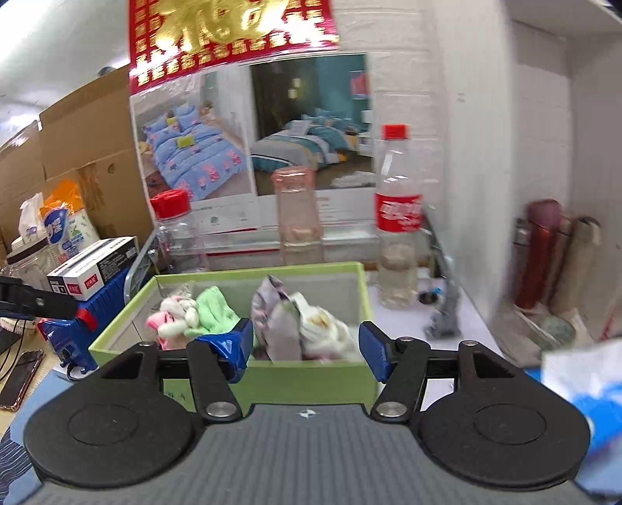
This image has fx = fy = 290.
[request] I'd like to know the distance between the surface at (365, 258) and the surface at (483, 225). Reply in plain English.
[reply] Taking depth into account, the surface at (365, 258) and the surface at (483, 225) are 19.2cm apart.
[request] Estimate, in the real 3D scene, the distance from the surface at (102, 270) to the surface at (282, 134). Reply in plain English.
[reply] From the surface at (102, 270) to the surface at (282, 134) it is 35.7cm.
[request] Under 20cm from the camera, the surface at (287, 66)? (Y/N)
[reply] N
[request] Depth of the surface at (259, 205) from the viewer? Reply in plain English.
[reply] The surface at (259, 205) lies at roughly 47.9cm from the camera.
[request] Distance of the surface at (539, 154) from the lens? Reply in plain English.
[reply] The depth at the surface at (539, 154) is 40.6cm.
[request] I need to know if the surface at (483, 225) is closer than 19cm to the camera. (Y/N)
[reply] N
[request] Under 17cm from the camera, the surface at (102, 270)? (Y/N)
[reply] N
